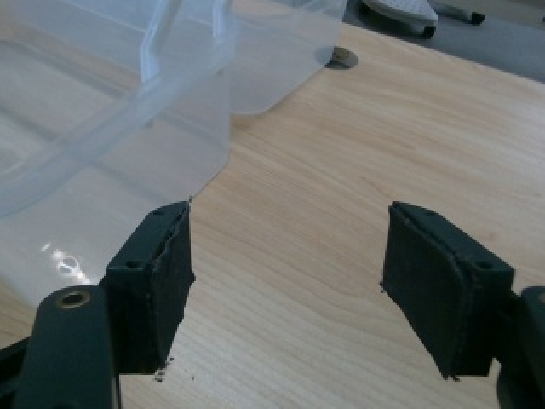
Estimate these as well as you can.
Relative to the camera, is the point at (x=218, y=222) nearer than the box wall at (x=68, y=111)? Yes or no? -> Yes
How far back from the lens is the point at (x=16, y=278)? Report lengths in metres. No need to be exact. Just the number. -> 0.21
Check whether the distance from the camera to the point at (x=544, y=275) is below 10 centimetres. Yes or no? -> No
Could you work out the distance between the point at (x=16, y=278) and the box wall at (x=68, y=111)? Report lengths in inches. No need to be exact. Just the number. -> 6
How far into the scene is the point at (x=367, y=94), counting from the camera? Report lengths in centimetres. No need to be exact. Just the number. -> 36
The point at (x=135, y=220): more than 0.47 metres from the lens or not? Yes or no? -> No
